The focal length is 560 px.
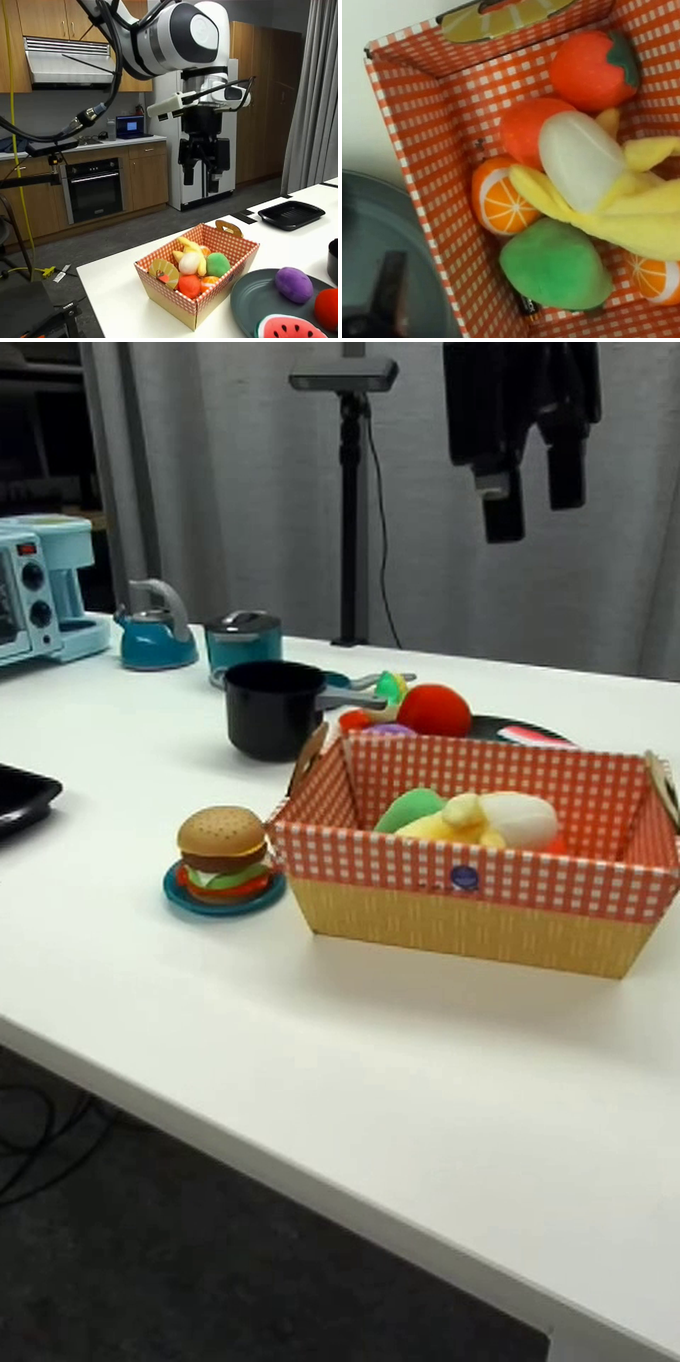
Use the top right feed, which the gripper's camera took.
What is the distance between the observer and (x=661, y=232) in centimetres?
34.1

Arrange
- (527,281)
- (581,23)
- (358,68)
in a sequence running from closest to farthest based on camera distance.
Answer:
(527,281)
(581,23)
(358,68)

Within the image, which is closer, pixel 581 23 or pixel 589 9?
pixel 589 9

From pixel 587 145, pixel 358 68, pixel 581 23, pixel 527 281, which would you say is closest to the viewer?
pixel 587 145

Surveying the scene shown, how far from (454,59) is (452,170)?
0.077 m

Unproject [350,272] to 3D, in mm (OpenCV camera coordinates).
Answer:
(-133, 85, 444)

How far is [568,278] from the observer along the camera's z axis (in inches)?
14.44

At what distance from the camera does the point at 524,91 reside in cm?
41.5

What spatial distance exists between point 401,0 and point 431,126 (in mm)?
111

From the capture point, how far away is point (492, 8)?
29.5 centimetres

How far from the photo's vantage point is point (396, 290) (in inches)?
5.05

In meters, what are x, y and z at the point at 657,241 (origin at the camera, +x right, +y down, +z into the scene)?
(0.087, 0.044, 0.345)

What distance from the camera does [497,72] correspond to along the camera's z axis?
0.412m

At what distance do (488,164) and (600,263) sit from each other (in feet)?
0.337

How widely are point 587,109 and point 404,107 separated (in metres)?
0.122

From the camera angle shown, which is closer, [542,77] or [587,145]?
[587,145]

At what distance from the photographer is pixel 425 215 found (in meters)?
0.337

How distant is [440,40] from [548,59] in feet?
0.349

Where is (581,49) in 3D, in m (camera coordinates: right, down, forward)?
(0.044, -0.076, 0.367)

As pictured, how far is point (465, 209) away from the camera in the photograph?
39.6 centimetres

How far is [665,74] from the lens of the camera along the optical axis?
355mm

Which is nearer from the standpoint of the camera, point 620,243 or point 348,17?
point 620,243

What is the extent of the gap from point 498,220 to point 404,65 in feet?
0.410
